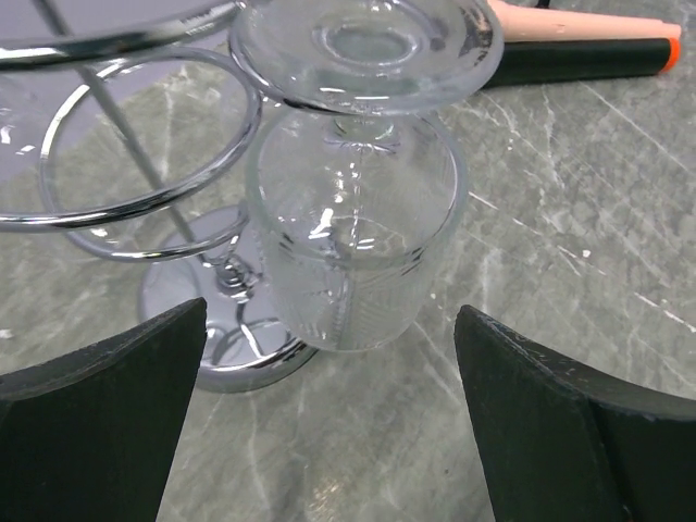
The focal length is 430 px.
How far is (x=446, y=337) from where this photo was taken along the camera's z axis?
29.8 centimetres

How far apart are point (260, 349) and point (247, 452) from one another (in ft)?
0.208

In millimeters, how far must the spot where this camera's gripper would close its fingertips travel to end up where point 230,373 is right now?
151

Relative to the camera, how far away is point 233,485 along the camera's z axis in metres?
0.253

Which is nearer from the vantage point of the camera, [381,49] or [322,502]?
[381,49]

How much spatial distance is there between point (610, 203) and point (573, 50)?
16.9 cm

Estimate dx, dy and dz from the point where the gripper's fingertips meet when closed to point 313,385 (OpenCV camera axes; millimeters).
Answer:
(-16, 63, 134)

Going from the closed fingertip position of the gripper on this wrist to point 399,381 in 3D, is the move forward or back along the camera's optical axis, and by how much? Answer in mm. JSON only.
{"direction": "forward", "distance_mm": 134}

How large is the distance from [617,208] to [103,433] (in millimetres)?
391

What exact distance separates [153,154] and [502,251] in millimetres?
327

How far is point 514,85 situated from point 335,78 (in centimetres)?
42.2

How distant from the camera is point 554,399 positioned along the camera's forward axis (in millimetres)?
78

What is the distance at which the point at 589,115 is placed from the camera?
412mm

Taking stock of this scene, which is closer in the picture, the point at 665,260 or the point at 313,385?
the point at 313,385

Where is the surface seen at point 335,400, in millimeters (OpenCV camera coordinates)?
(-7, 90, 278)

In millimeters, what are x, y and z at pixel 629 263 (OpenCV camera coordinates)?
(218, 0, 325)

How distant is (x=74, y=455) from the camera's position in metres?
0.079

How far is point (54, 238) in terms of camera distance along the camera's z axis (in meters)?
0.354

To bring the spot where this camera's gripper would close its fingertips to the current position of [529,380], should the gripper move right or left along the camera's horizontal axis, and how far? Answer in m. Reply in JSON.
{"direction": "right", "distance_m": 0.044}

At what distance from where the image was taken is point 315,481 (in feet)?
0.832

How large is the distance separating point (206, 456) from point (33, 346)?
0.157 m

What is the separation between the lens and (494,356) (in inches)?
4.32

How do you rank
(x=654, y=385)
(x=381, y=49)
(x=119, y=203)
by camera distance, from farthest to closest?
(x=654, y=385), (x=119, y=203), (x=381, y=49)

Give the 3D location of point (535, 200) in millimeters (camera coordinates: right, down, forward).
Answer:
(160, -53, 359)

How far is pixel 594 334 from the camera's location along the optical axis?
11.65 inches

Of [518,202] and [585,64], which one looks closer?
[518,202]

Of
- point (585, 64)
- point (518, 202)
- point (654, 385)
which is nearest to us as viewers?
point (654, 385)
